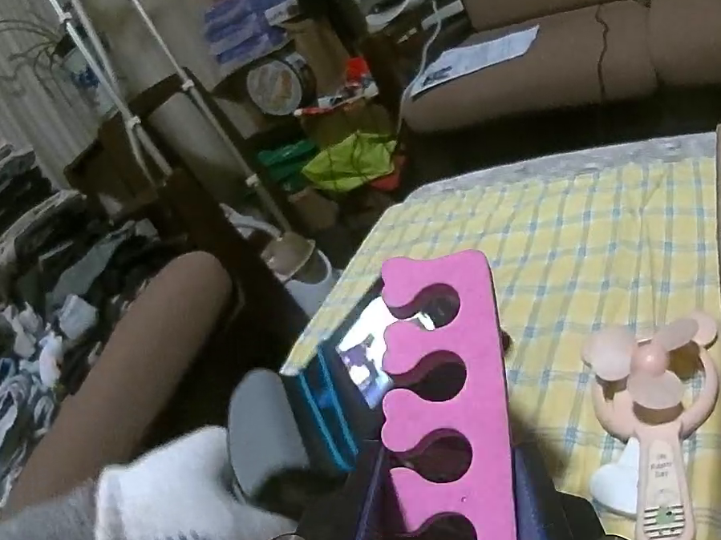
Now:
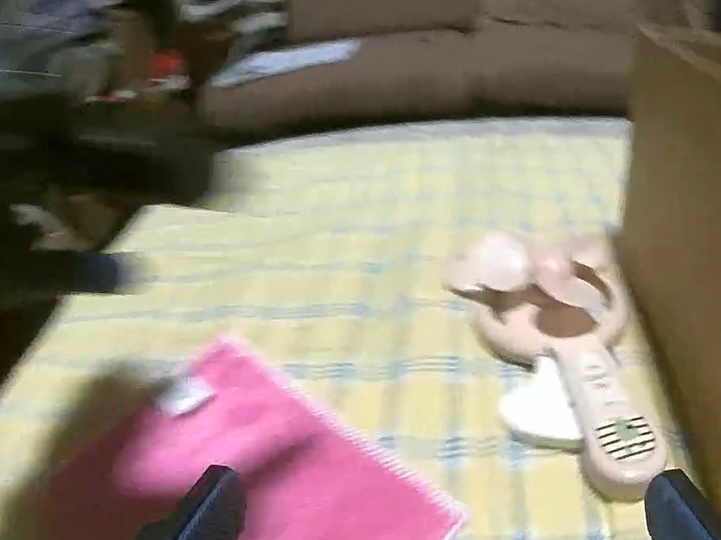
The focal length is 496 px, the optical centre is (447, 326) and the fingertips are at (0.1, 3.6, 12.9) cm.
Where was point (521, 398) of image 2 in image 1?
[607, 473]
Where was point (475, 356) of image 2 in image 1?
[588, 428]
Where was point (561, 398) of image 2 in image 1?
[634, 477]
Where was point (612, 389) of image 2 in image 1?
[668, 478]
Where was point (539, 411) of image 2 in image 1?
[614, 487]
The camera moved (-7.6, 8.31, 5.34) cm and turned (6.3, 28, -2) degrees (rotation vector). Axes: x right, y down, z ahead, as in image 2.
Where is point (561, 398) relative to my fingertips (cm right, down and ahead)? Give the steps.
Match in image 1: (634, 477)
Lens distortion: too large to triangulate
Depth ≈ 20.3 cm
Right of the camera ≈ 4.8 cm
Down from the camera ≈ 3.1 cm
Offset = (right, down, depth) − fingertips = (4.8, 3.1, 20.3) − (0.1, 3.6, 12.9) = (4.7, -0.5, 7.4) cm
Is that point where the fingertips would close? no
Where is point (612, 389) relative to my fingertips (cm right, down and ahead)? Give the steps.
Match in image 1: (668, 478)
Lens distortion: too large to triangulate
Depth ≈ 19.6 cm
Right of the camera ≈ 6.8 cm
Down from the camera ≈ 2.6 cm
Offset = (right, down, depth) − fingertips = (6.8, 2.6, 19.6) − (0.1, 3.6, 12.9) = (6.7, -1.0, 6.7) cm
Is that point where the fingertips would close? no
